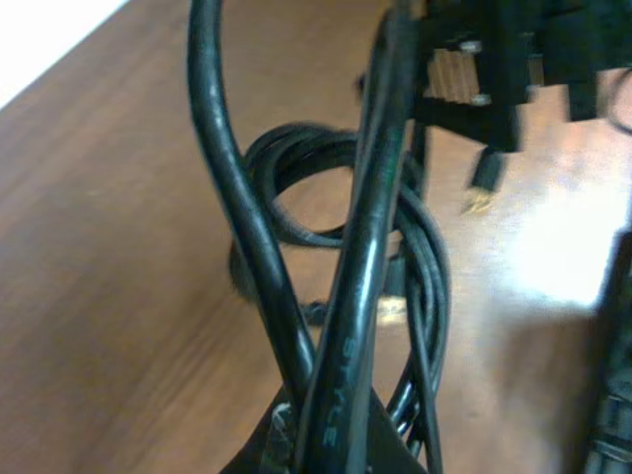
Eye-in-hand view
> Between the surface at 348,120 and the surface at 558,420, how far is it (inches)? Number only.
15.2
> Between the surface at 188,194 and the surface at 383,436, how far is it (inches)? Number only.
18.0
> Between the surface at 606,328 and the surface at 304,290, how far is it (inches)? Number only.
11.7
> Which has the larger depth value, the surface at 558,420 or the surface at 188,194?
surface at 188,194
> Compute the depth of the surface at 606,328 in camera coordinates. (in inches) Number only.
15.7
